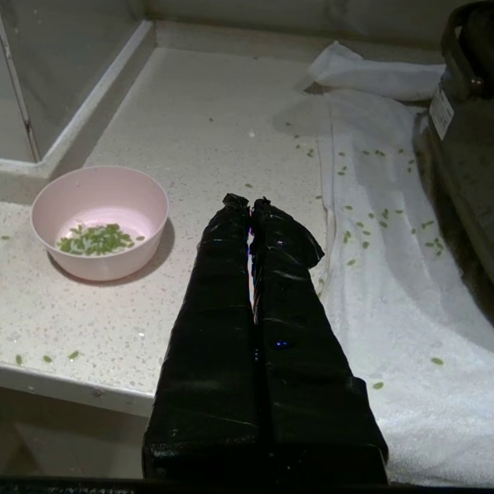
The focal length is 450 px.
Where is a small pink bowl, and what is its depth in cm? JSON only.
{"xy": [96, 196], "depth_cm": 44.2}
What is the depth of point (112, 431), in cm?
44.0
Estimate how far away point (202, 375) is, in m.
0.081
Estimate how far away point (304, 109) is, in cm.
61.0
